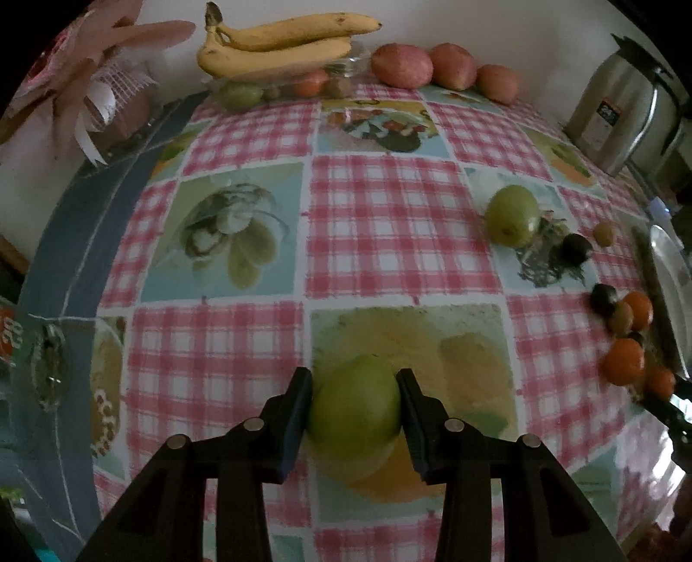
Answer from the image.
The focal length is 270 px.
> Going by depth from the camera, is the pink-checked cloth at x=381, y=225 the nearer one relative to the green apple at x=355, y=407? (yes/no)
No
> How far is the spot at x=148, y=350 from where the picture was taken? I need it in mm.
Its depth is about 130 mm.
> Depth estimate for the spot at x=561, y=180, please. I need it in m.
Its depth is about 0.199 m.
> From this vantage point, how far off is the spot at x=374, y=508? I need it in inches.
That's 4.1 in.
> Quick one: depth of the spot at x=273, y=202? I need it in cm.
The spot at x=273, y=202 sits about 17.0 cm away.
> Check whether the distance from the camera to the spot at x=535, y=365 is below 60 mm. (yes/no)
No
